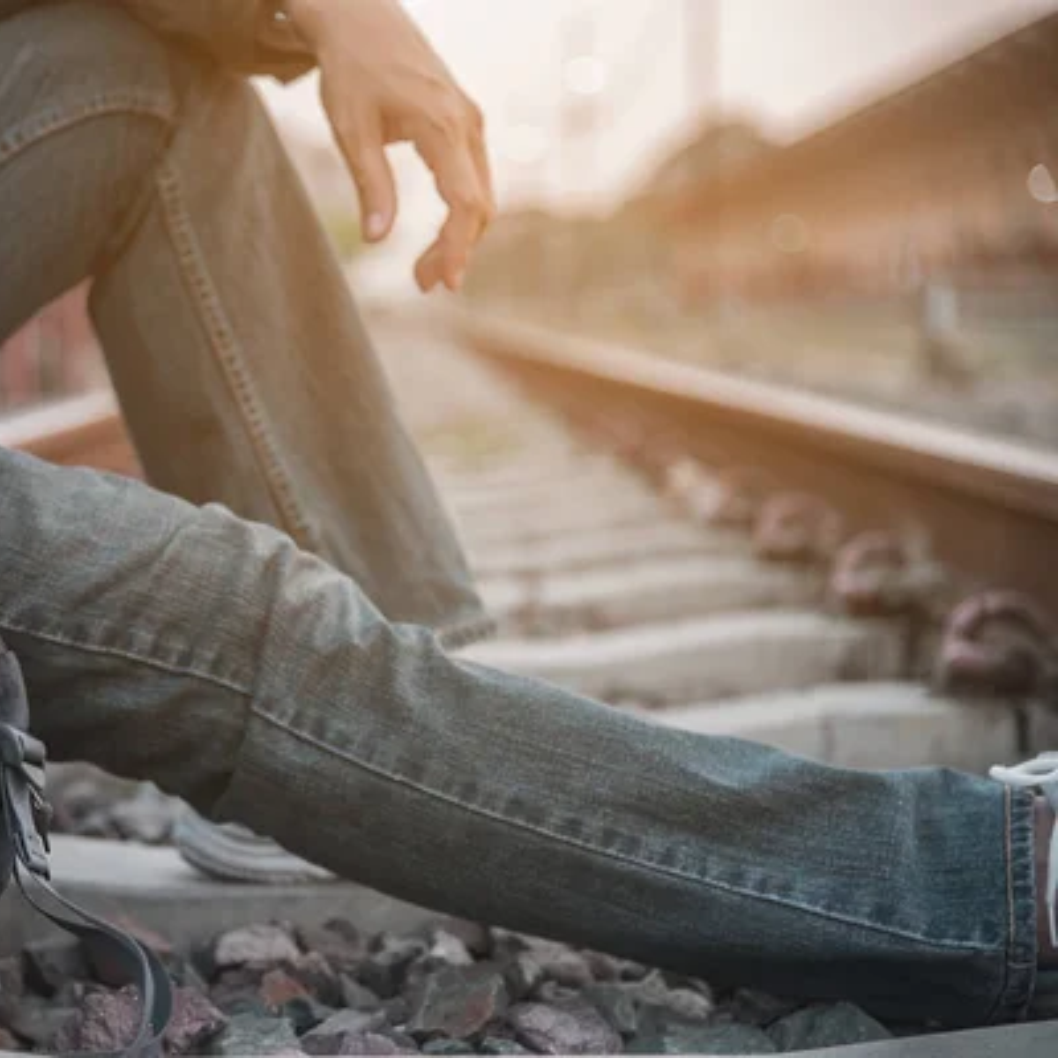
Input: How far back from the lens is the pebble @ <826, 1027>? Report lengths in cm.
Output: Approximately 110 cm.
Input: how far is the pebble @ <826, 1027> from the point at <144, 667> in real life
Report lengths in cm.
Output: roughly 32 cm
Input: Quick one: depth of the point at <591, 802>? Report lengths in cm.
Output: About 109 cm.
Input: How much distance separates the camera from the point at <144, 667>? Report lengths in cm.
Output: Somewhere near 108 cm.
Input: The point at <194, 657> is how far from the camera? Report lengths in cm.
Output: Roughly 108 cm.
